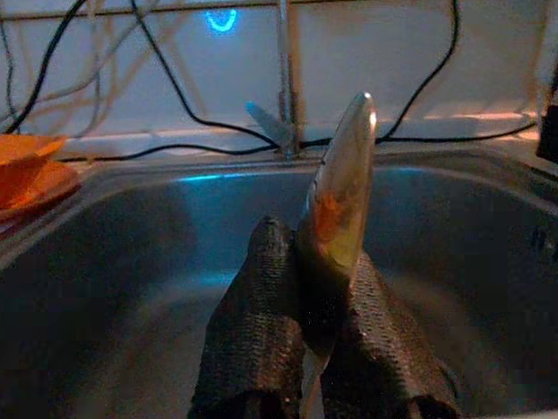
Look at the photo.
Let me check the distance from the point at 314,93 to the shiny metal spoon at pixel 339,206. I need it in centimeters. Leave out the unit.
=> 44.3
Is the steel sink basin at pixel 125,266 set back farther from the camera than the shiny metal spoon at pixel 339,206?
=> yes
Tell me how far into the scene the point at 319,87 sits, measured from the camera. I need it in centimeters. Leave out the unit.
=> 47.4
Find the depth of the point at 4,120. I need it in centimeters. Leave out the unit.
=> 49.0
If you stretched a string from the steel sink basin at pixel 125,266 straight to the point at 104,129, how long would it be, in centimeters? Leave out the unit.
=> 20.6
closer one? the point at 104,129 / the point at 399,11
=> point at 399,11
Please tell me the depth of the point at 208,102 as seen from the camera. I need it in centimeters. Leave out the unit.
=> 48.2
